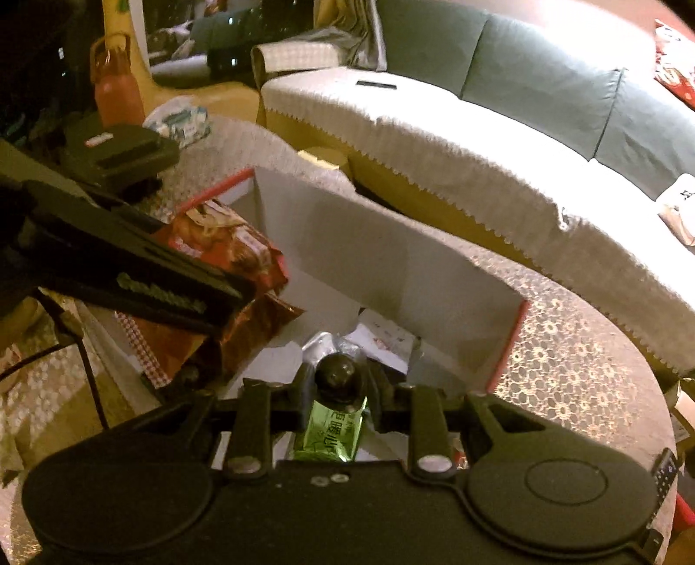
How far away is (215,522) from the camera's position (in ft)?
0.132

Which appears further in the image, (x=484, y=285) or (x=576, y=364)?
(x=576, y=364)

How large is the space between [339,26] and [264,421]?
1.816 m

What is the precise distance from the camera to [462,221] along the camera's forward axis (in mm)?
861

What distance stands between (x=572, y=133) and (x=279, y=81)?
3.940 ft

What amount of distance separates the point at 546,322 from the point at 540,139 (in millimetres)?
978

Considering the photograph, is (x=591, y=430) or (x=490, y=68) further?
(x=490, y=68)

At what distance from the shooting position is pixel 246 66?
1347 millimetres

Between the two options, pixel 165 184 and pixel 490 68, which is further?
pixel 490 68

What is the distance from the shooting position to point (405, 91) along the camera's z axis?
1065 mm

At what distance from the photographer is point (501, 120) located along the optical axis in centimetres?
97.6

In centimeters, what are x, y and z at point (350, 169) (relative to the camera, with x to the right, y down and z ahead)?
(3.2, -44.6, 108.2)

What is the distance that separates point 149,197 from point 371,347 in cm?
44.1

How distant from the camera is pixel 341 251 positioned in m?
0.288

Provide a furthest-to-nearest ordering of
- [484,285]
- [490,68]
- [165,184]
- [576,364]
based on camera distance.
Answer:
[490,68]
[165,184]
[576,364]
[484,285]

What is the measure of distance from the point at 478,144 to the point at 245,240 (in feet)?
2.769

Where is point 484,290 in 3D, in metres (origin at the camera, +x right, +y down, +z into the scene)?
(0.102, -0.004, 0.215)

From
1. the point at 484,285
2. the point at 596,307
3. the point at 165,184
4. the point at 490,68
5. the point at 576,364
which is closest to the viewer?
the point at 484,285

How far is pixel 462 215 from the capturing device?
2.794ft

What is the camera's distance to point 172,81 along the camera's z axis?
4.768 feet

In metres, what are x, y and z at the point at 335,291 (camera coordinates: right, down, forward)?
(-0.006, -0.004, 0.322)

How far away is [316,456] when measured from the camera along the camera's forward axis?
202 mm

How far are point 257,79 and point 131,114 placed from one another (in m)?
0.942
